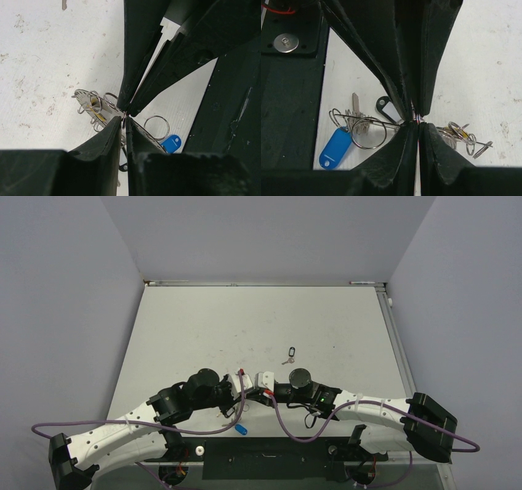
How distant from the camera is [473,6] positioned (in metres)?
0.39

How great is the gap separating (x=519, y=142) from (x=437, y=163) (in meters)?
0.26

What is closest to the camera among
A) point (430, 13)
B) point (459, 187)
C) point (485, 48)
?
point (459, 187)

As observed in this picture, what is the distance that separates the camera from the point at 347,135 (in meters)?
0.29

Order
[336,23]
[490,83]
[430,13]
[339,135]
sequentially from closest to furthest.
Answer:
[430,13] < [336,23] < [339,135] < [490,83]

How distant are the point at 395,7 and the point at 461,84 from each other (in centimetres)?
26.1

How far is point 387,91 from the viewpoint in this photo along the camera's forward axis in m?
0.14

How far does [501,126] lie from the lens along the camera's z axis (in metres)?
0.30

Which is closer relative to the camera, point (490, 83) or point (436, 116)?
point (436, 116)

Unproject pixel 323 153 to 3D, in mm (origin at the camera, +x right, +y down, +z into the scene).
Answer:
(-71, 59, 278)

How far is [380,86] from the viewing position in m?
0.32

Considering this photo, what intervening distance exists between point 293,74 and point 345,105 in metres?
0.08

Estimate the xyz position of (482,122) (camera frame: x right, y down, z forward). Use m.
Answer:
(0.115, 0.031, 0.307)

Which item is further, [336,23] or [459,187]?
[336,23]

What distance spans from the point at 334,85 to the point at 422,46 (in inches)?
9.14

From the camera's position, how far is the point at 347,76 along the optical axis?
32.8cm

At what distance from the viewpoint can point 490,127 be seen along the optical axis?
0.996 ft

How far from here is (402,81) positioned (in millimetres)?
117

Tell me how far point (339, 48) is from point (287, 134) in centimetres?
12.7

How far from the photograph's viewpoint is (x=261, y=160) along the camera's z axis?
10.93 inches

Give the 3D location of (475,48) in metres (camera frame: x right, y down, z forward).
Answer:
(0.123, -0.072, 0.357)

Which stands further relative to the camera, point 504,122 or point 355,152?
point 504,122

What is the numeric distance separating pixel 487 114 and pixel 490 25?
6.07 inches
